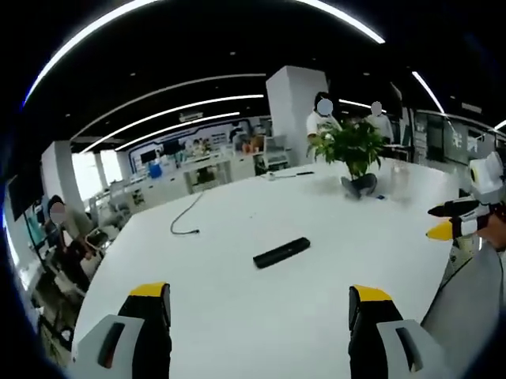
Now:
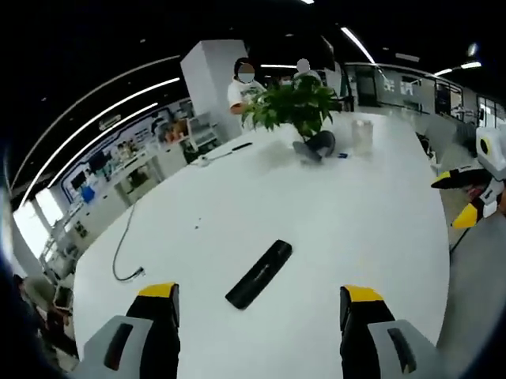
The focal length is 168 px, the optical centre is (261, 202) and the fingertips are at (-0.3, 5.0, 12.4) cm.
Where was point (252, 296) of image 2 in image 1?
[272, 263]
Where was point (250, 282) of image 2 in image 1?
[274, 255]
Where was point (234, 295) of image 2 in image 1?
[259, 259]
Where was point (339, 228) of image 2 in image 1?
[350, 243]
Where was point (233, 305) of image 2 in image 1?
[256, 265]
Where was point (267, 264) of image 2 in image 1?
[290, 249]
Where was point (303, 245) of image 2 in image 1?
[320, 245]
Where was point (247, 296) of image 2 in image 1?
[268, 262]
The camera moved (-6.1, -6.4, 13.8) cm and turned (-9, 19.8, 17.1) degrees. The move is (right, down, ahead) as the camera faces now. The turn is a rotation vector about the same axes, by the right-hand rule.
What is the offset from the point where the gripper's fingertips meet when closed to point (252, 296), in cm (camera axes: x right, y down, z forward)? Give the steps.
In image 1: (272, 263)
Lens distortion: too large to triangulate
Depth by eye ≈ 24.6 cm
Right of the camera ≈ -1.5 cm
Down from the camera ≈ 15.5 cm
Offset = (right, down, depth) − fingertips = (-1.5, 15.5, 24.6) − (-0.3, 5.0, 12.4) = (-1.2, 10.5, 12.2) cm
Would closing now pinch that exact spot? no
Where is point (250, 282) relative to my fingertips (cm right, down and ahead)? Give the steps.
In image 1: (274, 255)
Lens distortion: too large to triangulate
Depth by eye ≈ 26.1 cm
Right of the camera ≈ -1.8 cm
Down from the camera ≈ 13.5 cm
Offset = (right, down, depth) − fingertips = (-1.8, 13.5, 26.1) − (-0.3, 5.0, 12.4) = (-1.5, 8.5, 13.7) cm
Would closing now pinch that exact spot? no
